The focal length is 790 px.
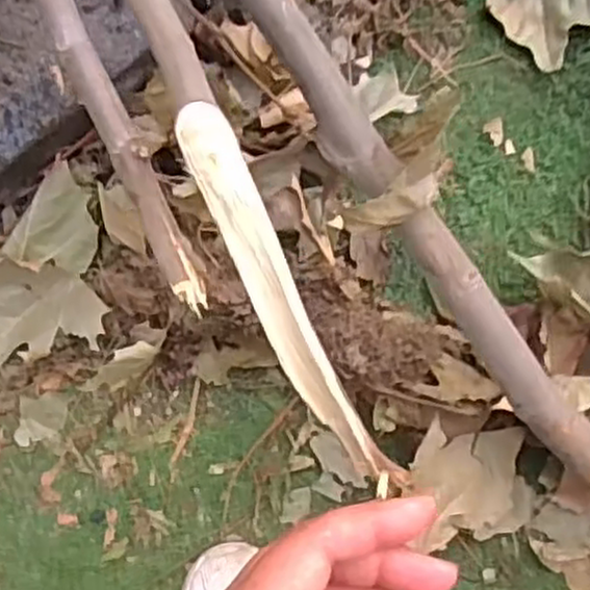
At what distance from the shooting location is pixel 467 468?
2.192ft

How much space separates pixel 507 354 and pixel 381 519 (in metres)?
0.315

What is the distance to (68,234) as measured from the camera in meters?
0.646

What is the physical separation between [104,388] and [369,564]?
1.428 feet

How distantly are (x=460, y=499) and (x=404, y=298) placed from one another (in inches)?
6.86

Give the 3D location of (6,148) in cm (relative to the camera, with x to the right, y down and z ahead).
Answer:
(-22.6, -11.2, 62.5)

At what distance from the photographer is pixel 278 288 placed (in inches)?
18.45

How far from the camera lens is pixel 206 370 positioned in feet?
2.212

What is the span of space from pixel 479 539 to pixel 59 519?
356 mm

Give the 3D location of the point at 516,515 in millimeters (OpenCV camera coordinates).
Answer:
(184, 188, 670)

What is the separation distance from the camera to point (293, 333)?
19.20 inches

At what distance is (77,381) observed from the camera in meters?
0.652

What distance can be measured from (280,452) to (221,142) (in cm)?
32.2

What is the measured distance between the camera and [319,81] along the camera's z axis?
49.8 cm

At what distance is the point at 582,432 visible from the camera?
0.577 meters

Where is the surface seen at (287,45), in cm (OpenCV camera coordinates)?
(-0.7, -13.9, 49.3)

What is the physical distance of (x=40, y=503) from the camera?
63.9 cm
